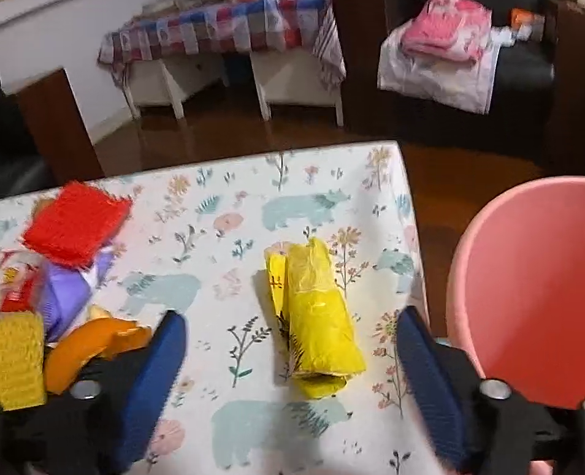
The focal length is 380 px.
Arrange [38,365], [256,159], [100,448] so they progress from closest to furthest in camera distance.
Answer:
1. [100,448]
2. [38,365]
3. [256,159]

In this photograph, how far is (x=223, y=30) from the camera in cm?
133.6

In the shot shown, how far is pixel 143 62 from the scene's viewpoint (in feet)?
5.532

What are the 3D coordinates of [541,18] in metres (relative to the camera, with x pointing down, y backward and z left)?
(-0.784, -0.981, -0.914)

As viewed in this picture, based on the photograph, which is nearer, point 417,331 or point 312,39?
point 417,331

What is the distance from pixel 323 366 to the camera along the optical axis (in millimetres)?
166

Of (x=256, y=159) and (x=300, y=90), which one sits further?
(x=300, y=90)

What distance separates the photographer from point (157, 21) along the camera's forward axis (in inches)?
57.36

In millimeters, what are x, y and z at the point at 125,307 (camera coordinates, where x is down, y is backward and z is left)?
(49, -241, 115)

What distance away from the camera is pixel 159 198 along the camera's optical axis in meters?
0.328

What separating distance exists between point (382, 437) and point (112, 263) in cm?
23.1

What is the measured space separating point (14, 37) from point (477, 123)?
1.962 metres

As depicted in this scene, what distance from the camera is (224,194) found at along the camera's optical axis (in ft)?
1.040

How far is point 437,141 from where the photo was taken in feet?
3.977

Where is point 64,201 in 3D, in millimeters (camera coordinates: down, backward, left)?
(-27, -267, 186)

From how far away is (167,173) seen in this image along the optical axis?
13.60 inches

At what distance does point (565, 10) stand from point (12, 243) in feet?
4.296

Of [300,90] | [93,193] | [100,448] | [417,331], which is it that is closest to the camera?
[100,448]

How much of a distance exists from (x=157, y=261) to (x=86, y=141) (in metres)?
0.992

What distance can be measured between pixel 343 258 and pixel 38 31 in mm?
1907

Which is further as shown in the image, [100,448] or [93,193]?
[93,193]

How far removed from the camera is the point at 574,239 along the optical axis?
0.222 metres

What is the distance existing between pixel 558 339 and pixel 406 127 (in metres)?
1.100
